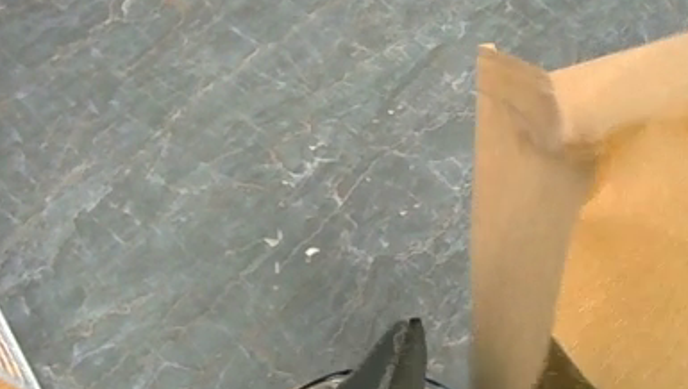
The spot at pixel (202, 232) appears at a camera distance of 49.6cm.
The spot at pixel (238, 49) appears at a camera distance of 56.1cm.
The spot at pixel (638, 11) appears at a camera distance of 59.3cm.
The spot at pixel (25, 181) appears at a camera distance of 51.0cm.
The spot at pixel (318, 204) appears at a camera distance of 50.7cm.
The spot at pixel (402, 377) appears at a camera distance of 11.5cm.
